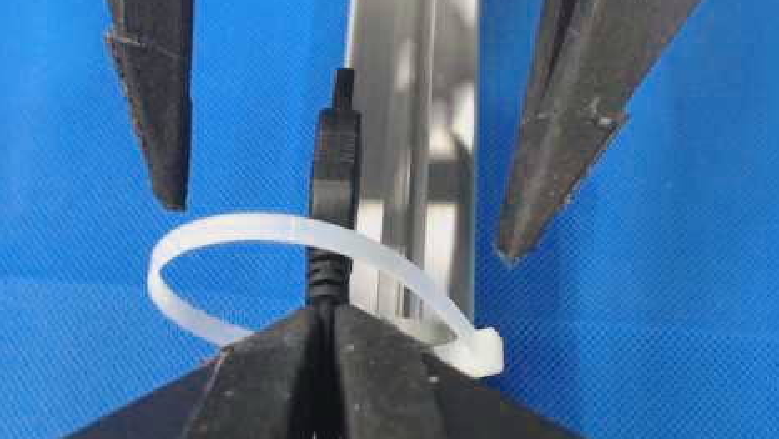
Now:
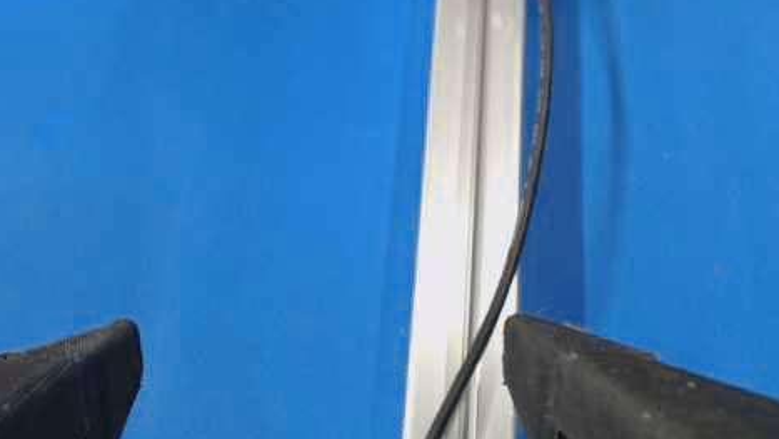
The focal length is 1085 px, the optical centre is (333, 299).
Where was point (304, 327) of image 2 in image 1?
[214, 85]
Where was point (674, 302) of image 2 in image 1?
[660, 59]
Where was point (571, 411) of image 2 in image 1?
on the gripper
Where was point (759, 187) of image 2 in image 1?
out of view
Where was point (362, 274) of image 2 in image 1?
[286, 24]
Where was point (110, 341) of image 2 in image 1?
on the gripper
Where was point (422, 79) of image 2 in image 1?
out of view
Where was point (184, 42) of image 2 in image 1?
out of view
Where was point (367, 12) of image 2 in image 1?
out of view
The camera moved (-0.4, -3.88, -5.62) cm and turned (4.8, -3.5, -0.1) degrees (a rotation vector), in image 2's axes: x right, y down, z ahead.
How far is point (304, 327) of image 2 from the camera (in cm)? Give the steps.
In image 1: (214, 85)
Lens distortion: small
Corrected for the turn = (214, 85) rotated by (-4.8, 3.5, 0.1) degrees = (282, 179)
Shift in y = 179 − 327 = -148 px
Pixels from centre = 179 − 299 = -120 px
Depth = (focal length × move down − pixels from centre × move ahead) / shift = (1085 × (-3.88) − (-120) × (-5.62)) / (-148) = (-4209.8 − 674.4) / (-148) = -4884.2 / (-148) = 33.0 cm
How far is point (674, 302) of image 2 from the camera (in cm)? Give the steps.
In image 1: (660, 59)
Lens distortion: small
Corrected for the turn = (660, 59) rotated by (-4.8, 3.5, 0.1) degrees = (729, 150)
Shift in y = 150 − 302 = -152 px
Pixels from centre = 150 − 299 = -149 px
Depth = (focal length × move down − pixels from centre × move ahead) / shift = (1085 × (-3.88) − (-149) × (-5.62)) / (-152) = (-4209.8 − 837.38) / (-152) = -5047.18 / (-152) = 33.2 cm
